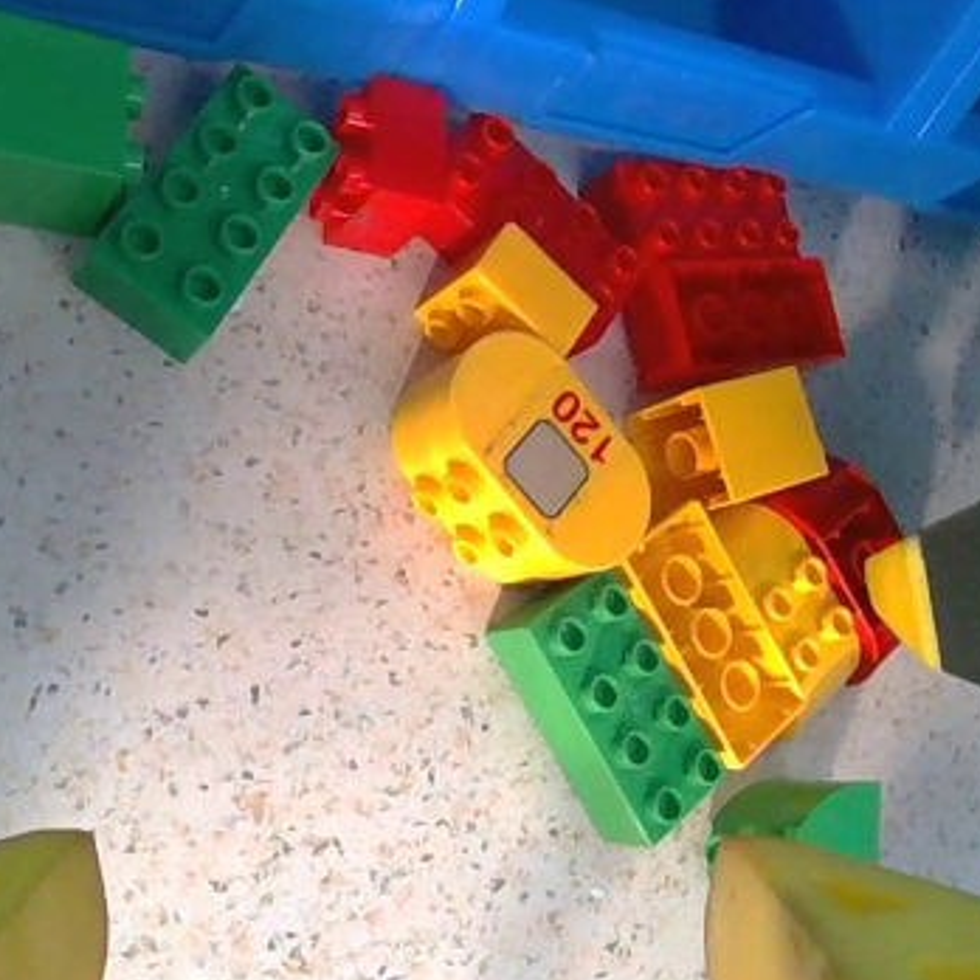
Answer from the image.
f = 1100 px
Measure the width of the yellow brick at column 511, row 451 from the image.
5.9 centimetres

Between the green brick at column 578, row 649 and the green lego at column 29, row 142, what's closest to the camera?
The green lego

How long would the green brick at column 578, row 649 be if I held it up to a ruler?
6.4 centimetres

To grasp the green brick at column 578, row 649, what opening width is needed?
3.6 centimetres

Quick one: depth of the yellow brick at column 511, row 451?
25.4 centimetres

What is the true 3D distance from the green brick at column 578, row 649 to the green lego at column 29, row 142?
16.4 centimetres

